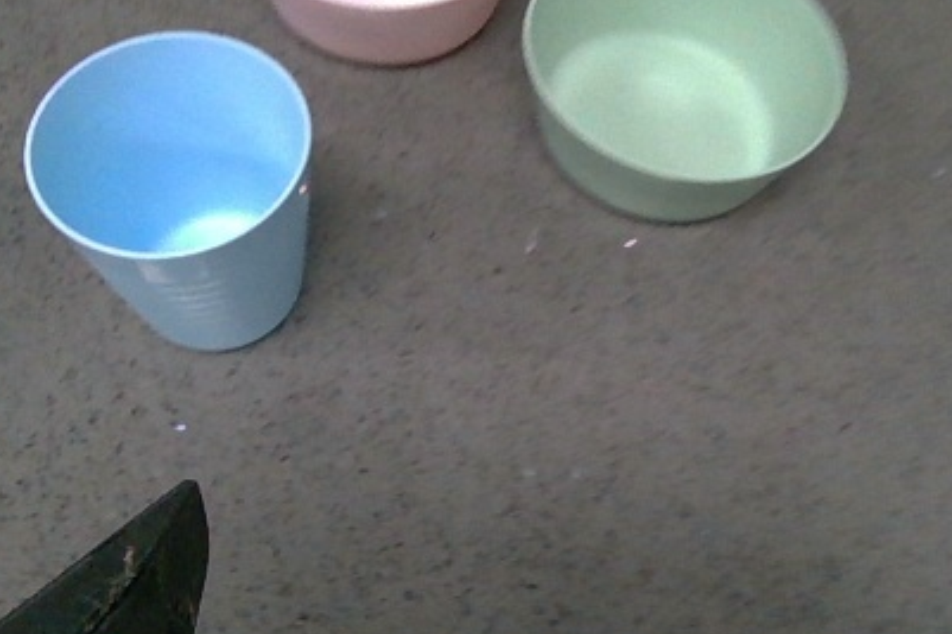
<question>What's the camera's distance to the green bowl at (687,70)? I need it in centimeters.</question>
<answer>~39.8 cm.</answer>
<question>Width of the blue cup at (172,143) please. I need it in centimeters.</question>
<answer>~9.2 cm.</answer>
